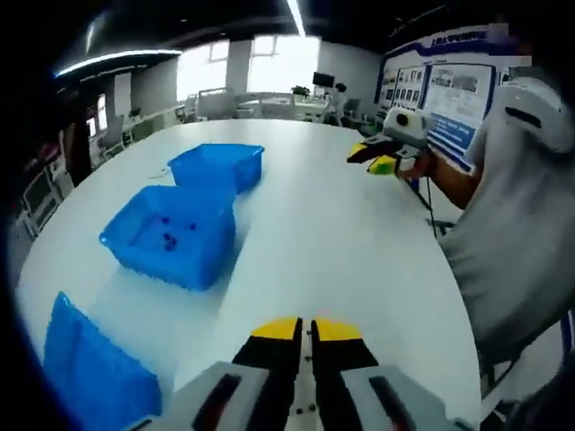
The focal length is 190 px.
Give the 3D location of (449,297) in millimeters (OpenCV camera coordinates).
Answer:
(204, 89, 189)

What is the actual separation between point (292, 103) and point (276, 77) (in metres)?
2.745

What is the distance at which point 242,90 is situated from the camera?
11.173ft

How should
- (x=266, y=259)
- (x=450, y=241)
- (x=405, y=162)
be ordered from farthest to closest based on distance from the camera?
(x=450, y=241)
(x=405, y=162)
(x=266, y=259)

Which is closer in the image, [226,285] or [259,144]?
[226,285]

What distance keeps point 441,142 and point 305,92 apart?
2.318 meters

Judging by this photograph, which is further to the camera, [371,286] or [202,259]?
[371,286]

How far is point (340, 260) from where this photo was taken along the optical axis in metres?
0.224

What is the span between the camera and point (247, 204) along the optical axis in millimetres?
289

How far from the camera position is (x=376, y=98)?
3.056 meters

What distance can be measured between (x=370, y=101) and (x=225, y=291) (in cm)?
456.2

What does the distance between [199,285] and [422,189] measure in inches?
88.64

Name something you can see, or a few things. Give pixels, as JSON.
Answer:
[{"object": "white shirt", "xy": [512, 233]}]

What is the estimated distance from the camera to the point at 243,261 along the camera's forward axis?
0.684 ft

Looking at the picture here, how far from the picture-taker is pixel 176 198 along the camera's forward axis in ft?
0.731

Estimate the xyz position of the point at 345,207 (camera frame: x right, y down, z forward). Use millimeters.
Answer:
(74, -42, 308)

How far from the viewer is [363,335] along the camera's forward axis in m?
0.157

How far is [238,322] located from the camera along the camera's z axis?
6.14 inches
